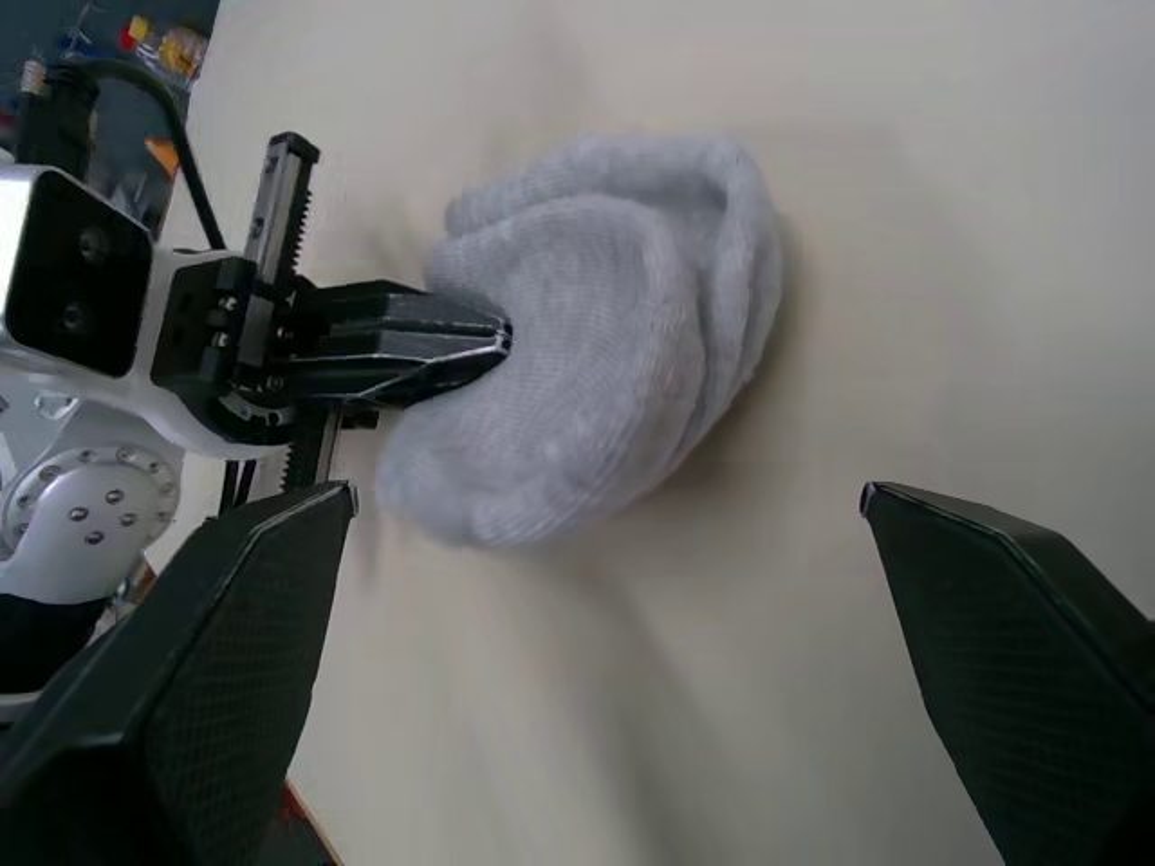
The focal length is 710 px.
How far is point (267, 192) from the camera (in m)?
0.209
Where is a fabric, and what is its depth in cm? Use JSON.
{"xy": [627, 253], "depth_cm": 12.9}
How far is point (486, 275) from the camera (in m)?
0.171
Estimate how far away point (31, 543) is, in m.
0.238
